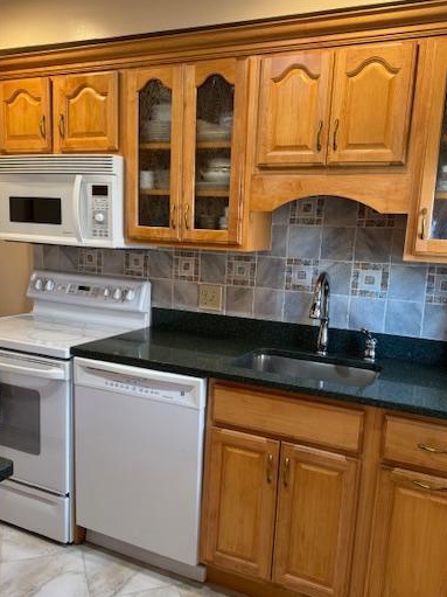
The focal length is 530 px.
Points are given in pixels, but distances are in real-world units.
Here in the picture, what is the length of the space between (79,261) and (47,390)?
0.93 meters

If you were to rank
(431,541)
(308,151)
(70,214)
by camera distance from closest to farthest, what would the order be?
(431,541), (308,151), (70,214)

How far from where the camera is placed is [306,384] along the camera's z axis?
1833 mm

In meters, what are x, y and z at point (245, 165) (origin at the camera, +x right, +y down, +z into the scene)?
(0.09, -0.53, 2.15)

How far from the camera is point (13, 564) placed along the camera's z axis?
2.23 meters

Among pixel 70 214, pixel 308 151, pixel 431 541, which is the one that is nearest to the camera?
pixel 431 541

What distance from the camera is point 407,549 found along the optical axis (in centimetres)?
175

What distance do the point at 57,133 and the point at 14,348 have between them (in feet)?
3.32

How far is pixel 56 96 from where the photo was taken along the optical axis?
250 centimetres

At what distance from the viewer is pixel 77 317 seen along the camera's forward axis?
9.17 ft

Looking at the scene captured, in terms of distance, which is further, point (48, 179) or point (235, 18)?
point (48, 179)

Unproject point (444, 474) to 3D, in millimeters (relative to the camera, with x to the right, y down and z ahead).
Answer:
(699, 559, 1682)

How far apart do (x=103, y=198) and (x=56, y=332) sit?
2.22ft

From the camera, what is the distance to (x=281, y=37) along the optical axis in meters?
2.03

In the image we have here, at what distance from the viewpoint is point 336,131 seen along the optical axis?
1.97 metres

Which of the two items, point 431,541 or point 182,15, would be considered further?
point 182,15

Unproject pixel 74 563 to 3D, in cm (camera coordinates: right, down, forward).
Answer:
(-65, 115, 226)

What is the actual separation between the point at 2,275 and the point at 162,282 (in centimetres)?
112

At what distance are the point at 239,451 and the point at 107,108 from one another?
1.58m

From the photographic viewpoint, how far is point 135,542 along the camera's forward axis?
220 centimetres

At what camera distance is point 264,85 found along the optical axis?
6.85ft

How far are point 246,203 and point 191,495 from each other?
1177mm

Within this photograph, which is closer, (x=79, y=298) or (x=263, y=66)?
(x=263, y=66)
